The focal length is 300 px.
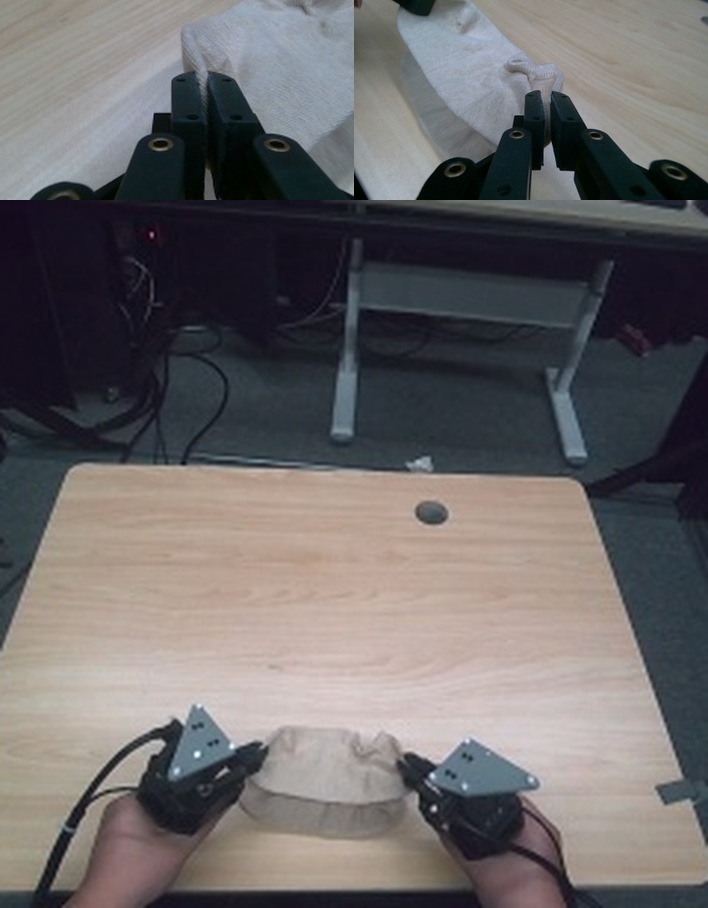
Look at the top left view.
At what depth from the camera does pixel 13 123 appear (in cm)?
16.0

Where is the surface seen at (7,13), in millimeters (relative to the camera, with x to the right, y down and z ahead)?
(-119, -61, 203)

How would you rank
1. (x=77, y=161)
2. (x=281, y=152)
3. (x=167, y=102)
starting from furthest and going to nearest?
1. (x=167, y=102)
2. (x=77, y=161)
3. (x=281, y=152)

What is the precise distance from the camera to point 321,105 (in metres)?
0.112

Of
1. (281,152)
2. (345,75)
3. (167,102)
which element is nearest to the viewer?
(281,152)

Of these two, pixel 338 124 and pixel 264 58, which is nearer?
pixel 338 124

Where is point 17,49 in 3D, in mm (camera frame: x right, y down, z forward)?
(-102, -33, 187)

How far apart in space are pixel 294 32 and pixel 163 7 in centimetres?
10.2

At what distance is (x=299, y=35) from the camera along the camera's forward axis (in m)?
0.144

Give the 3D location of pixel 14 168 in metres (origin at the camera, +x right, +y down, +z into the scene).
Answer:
(-0.080, 0.034, 0.148)

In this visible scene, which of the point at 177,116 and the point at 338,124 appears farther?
the point at 338,124

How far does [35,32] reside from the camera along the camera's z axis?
195mm

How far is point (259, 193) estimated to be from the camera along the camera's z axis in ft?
0.240

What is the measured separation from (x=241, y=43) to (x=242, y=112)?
6.3 cm

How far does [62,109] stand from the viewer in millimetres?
166

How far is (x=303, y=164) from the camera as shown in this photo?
0.065 m

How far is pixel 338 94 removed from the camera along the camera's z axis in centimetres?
11.5

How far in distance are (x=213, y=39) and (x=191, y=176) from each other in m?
0.073

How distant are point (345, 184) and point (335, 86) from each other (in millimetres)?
61

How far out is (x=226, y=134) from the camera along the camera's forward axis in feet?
0.255

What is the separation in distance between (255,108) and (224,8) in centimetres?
12.3

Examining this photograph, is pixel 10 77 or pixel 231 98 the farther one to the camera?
pixel 10 77

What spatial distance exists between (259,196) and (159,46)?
13.7cm
